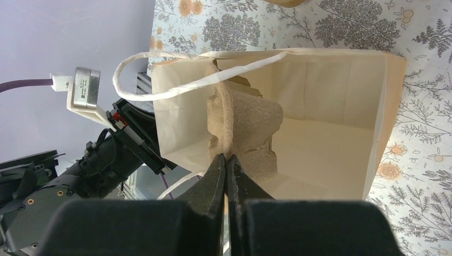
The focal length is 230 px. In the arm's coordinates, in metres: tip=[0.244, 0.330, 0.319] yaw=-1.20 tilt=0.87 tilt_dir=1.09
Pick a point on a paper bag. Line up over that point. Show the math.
Paper bag: at (333, 86)
Spot straight below the gripper: (341, 103)
Offset right in the picture ≈ -0.015 m
Offset up in the picture ≈ 0.026 m
Picture right, in the arm's axes = (cos(yaw), sin(yaw)) = (cos(-1.20), sin(-1.20)) = (0.362, -0.932)
Picture up, in the arm's axes = (-sin(yaw), cos(yaw)) = (0.932, 0.362)
Move = offset right * picture right + offset up * picture up = -0.015 * (0.362, -0.932) + 0.026 * (0.932, 0.362) = (0.019, 0.023) m
New position = tip + move = (0.244, 0.330) + (0.019, 0.023) = (0.263, 0.353) m
Length of the move = sqrt(0.019^2 + 0.023^2) = 0.030 m
Already lined up (within 0.02 m)? 0.030 >= 0.02, so no
